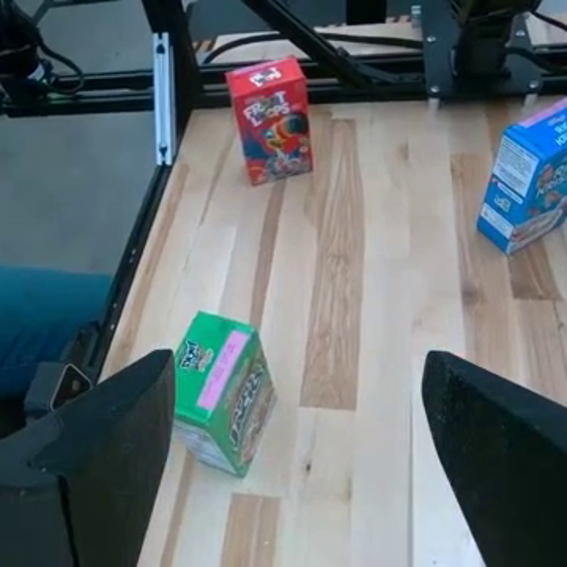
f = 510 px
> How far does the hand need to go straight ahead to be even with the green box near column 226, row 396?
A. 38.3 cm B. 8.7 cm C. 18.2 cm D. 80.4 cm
C
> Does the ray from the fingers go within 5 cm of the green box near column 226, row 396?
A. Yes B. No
B
